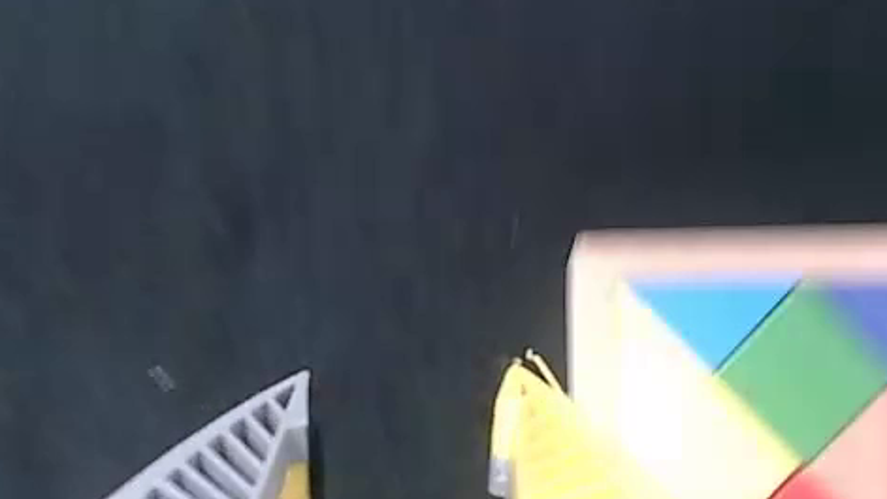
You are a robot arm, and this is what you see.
If something struck the green square on its left as seen in the photo, would the green square move toward the edge or the middle of the frame?
The edge.
If this photo were mirrored left to right, would the blue triangle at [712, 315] end up on the left half?
Yes.
Dragging the blue triangle to the left in the image: away from the centre or toward the centre?
Toward the centre.
